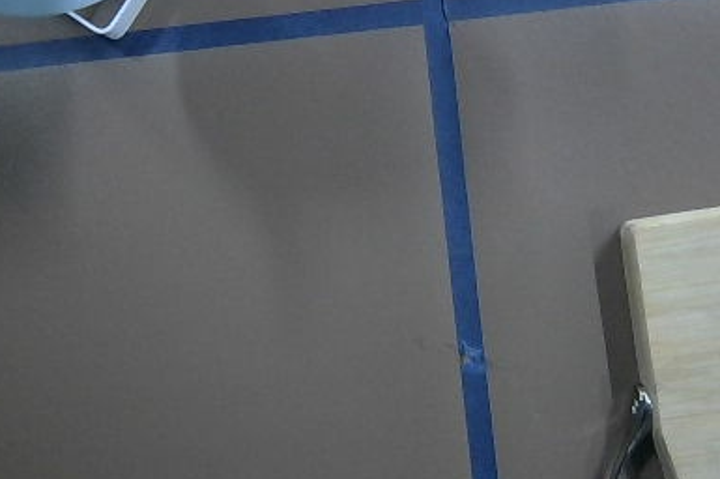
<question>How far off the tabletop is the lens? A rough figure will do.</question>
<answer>about 0.34 m</answer>
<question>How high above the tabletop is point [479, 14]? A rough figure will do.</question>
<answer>about 0.00 m</answer>
